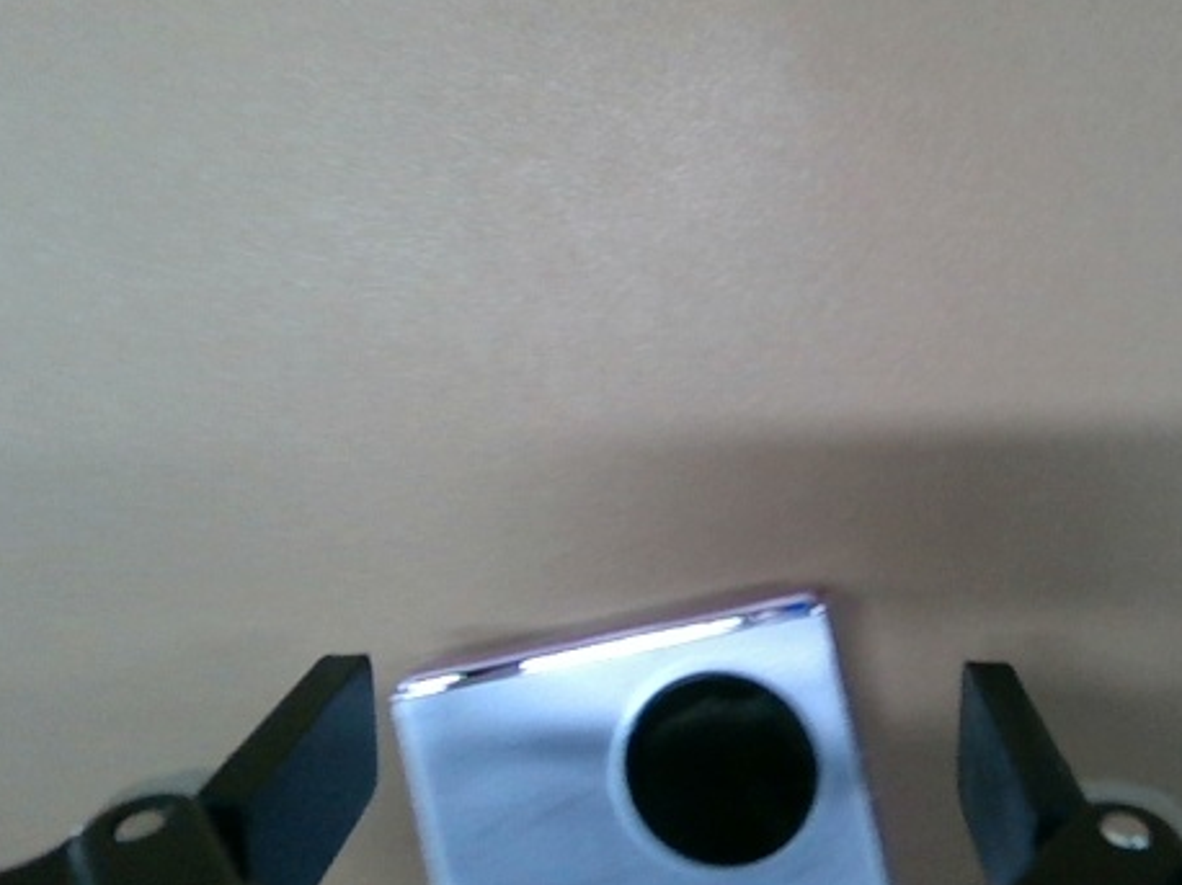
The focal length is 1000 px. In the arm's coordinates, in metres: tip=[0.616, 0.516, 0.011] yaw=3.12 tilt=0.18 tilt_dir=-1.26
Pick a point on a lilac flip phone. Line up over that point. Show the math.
Lilac flip phone: at (643, 785)
Spot straight below the gripper: (677, 684)
Offset right in the picture ≈ -0.006 m
Offset up in the picture ≈ -0.016 m
Picture right, in the arm's axes = (cos(yaw), sin(yaw)) = (cos(3.12), sin(3.12)) = (-1.000, 0.022)
Picture up, in the arm's axes = (-sin(yaw), cos(yaw)) = (-0.022, -1.000)
Move = offset right × picture right + offset up × picture up = -0.006 × (-1.000, 0.022) + (-0.016) × (-0.022, -1.000) = (0.006, 0.016) m
Target = tip + move = (0.616, 0.516) + (0.006, 0.016) = (0.622, 0.532) m
Distance to move = √(0.006² + 0.016²) = 0.017 m
Already lined up (within 0.02 m)? 0.017 < 0.02, so yes
